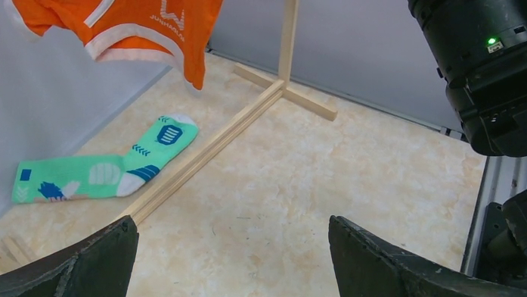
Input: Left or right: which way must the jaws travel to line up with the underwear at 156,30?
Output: Left, as far as I can tell.
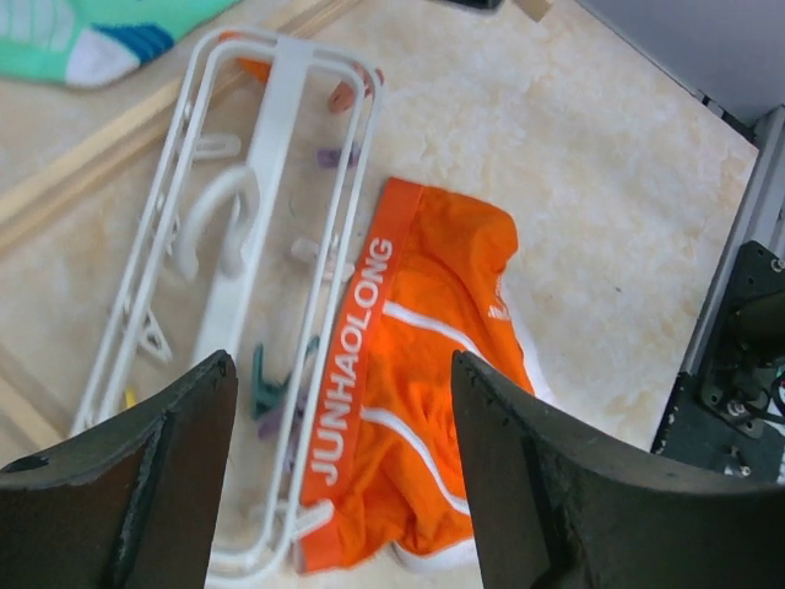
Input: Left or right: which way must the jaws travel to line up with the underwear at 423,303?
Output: Right, as far as I can tell.
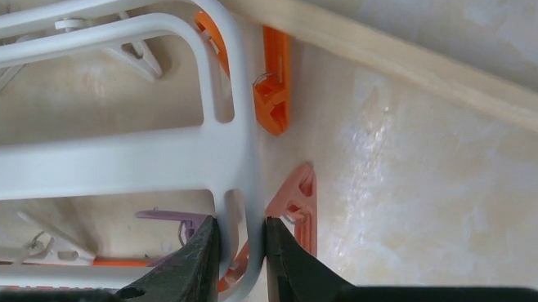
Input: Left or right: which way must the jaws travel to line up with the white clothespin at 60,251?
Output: Left, as far as I can tell.
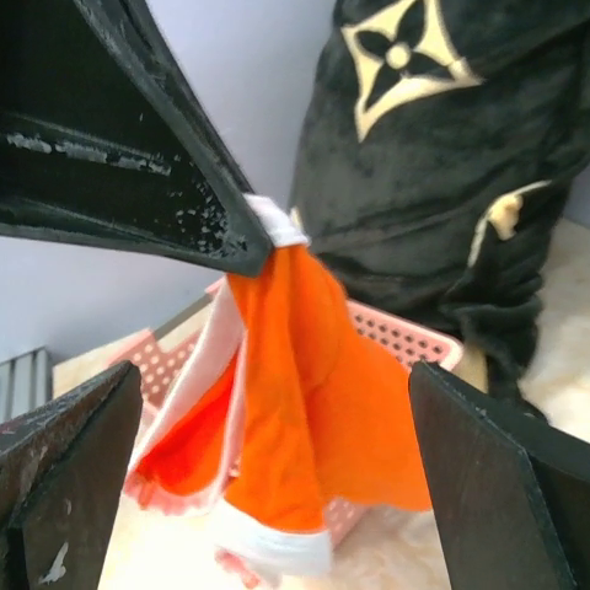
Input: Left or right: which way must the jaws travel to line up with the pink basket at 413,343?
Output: Right, as far as I can tell.
